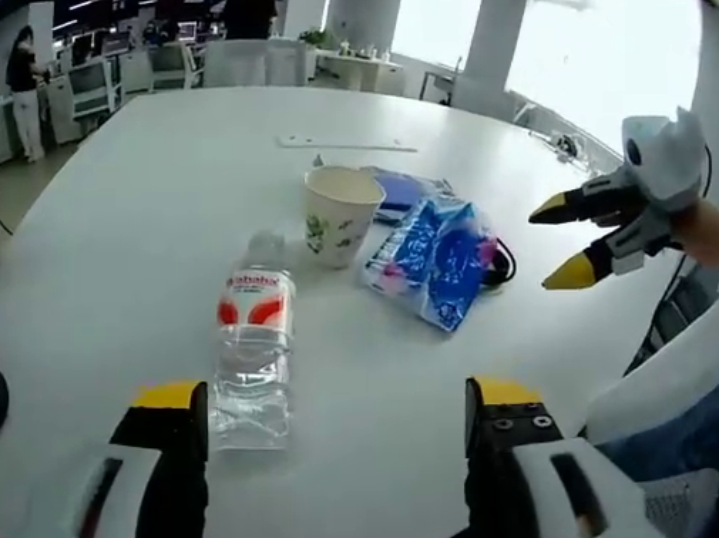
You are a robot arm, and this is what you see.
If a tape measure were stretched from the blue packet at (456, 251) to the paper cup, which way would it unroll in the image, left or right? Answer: left
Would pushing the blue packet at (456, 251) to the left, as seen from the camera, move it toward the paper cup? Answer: yes
